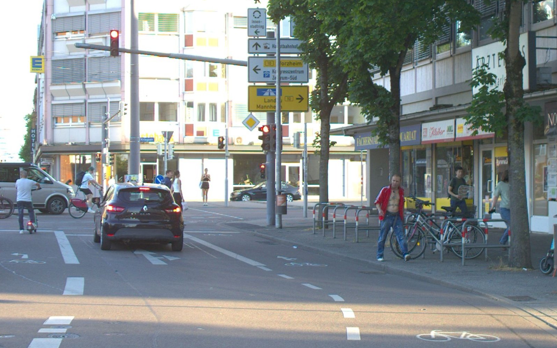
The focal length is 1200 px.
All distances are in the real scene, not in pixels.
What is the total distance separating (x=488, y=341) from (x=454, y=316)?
224 cm

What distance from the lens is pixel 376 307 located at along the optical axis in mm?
14163

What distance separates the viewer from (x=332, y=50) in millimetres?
33011

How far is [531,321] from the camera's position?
1276 cm

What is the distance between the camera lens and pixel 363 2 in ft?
62.2

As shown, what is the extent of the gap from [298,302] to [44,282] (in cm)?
426

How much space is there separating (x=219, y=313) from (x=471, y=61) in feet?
74.9

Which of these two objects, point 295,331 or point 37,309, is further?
point 37,309

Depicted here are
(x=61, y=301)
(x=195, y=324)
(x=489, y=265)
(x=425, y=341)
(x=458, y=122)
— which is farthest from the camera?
(x=458, y=122)

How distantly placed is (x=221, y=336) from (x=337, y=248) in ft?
49.4

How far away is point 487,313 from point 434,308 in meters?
0.77

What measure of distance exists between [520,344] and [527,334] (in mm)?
854

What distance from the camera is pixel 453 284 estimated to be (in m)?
17.9

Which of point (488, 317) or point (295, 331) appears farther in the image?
point (488, 317)

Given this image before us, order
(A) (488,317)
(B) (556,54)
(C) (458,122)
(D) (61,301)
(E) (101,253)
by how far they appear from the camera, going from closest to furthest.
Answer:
(A) (488,317), (D) (61,301), (E) (101,253), (B) (556,54), (C) (458,122)

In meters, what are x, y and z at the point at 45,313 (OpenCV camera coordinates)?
(-2.52, 1.50, 12.98)

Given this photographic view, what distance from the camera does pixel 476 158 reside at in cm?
3542

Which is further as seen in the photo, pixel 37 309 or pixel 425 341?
pixel 37 309

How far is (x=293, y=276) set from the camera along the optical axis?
19.3 metres

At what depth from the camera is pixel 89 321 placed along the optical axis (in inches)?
472

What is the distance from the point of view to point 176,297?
49.3 ft

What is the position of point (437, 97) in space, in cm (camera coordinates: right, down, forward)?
(497, -239, 3752)

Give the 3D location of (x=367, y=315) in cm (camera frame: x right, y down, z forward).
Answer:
(99, 156, 1332)
